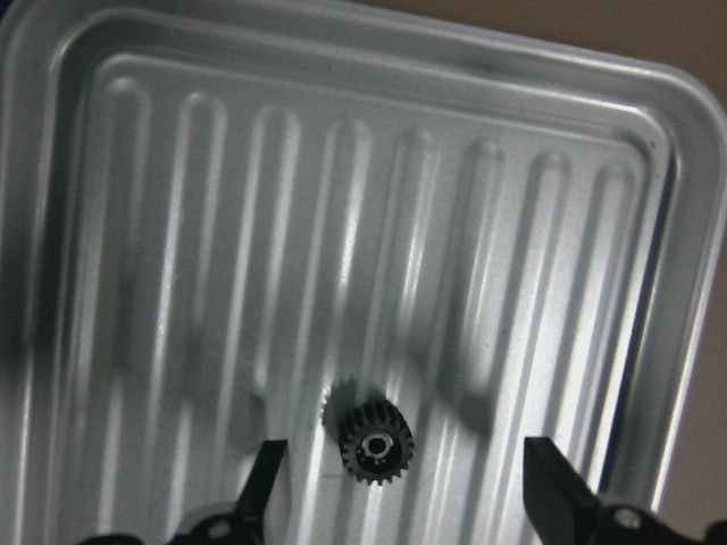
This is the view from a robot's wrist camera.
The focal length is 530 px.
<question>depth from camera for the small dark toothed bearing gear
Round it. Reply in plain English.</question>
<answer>About 15 centimetres.</answer>
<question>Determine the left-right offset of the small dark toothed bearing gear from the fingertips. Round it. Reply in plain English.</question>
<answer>1 centimetre left.</answer>
